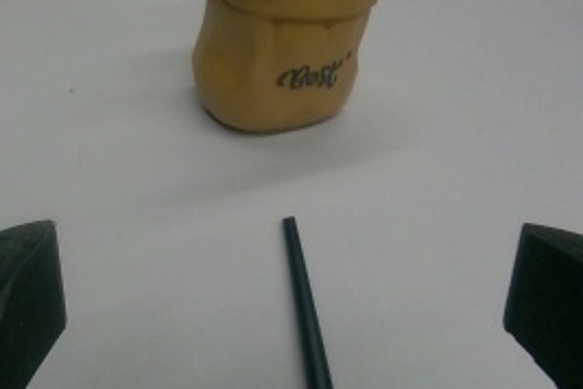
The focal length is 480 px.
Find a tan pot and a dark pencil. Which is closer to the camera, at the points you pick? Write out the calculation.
Tan pot: pixel (289, 46), depth ≈ 20.4 cm
Dark pencil: pixel (311, 357), depth ≈ 15.5 cm
Depths: 15.5 < 20.4
Closer: dark pencil
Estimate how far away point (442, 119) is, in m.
0.264
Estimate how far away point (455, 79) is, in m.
0.297
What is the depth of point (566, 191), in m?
0.230
